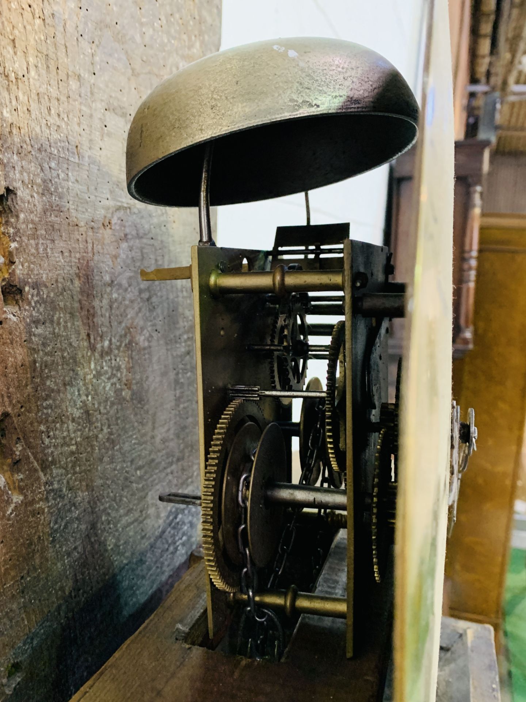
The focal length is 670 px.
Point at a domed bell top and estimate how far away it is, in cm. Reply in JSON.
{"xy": [269, 121], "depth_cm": 23.9}
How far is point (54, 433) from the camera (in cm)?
31.6
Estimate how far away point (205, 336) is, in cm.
29.4
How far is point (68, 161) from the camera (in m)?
0.317
